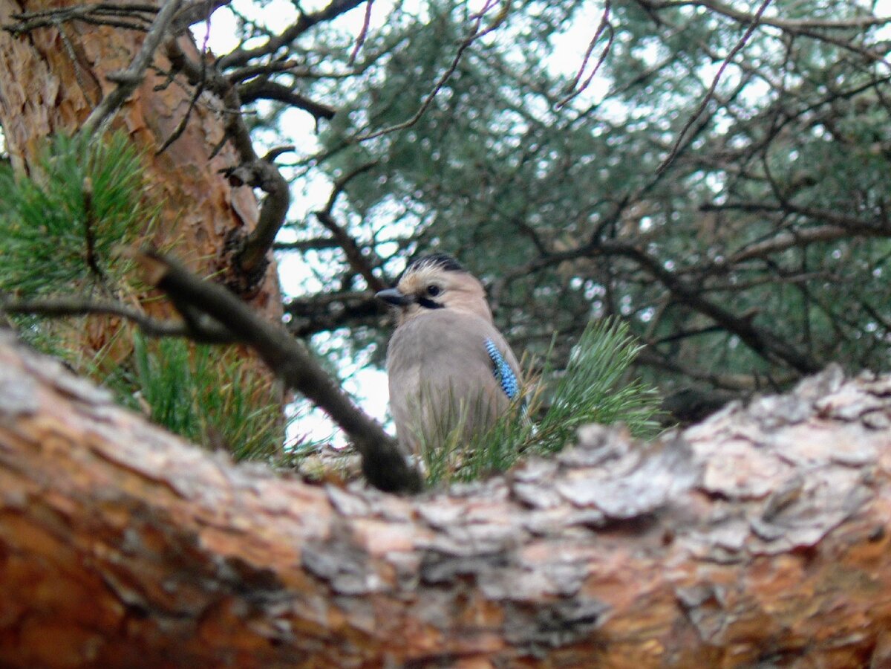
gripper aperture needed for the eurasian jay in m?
About 0.10 m
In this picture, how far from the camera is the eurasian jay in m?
About 1.31 m
